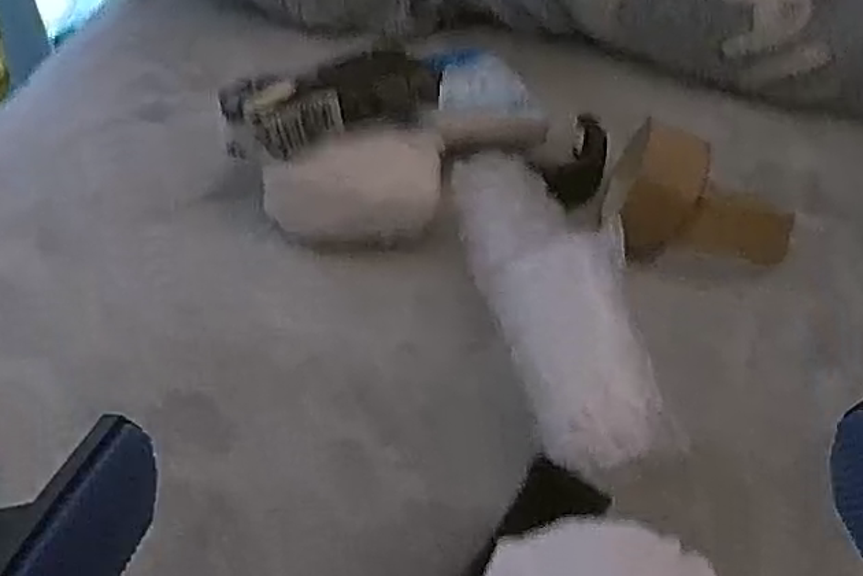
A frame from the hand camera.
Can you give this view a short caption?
Assorted items on a pale grey surface
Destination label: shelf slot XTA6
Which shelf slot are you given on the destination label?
XTA6
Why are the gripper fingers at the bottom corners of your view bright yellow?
They aren't yellow; they're dark blue.
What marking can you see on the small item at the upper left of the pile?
It has dark and light stripes that look like a barcode.
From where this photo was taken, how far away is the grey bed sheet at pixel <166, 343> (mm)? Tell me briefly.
The range from the camera to the grey bed sheet at pixel <166, 343> is 241 mm.
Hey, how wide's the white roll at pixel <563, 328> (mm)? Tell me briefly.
The white roll at pixel <563, 328> is roughly 35 mm across.
